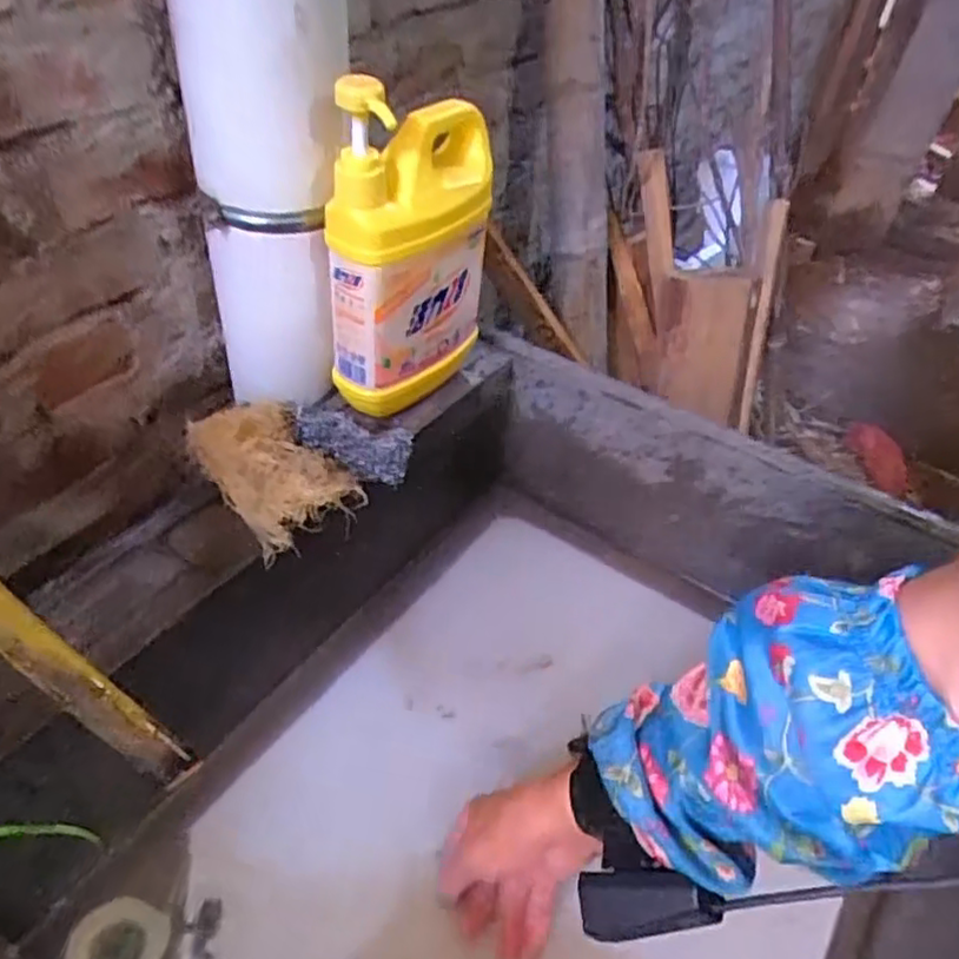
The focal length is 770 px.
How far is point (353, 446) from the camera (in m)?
0.554
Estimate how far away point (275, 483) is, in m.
0.514
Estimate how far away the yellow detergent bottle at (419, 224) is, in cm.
56.8
